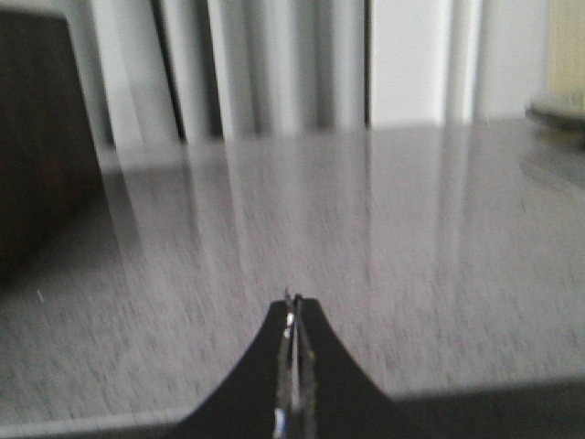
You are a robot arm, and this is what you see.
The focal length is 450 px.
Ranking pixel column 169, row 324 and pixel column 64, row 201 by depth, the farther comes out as pixel column 64, row 201.
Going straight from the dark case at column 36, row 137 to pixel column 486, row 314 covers 39 centimeters.
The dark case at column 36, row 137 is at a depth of 40 centimeters.
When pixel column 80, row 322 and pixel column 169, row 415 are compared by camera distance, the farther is pixel column 80, row 322.
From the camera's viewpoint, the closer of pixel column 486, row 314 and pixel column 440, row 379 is pixel column 440, row 379.
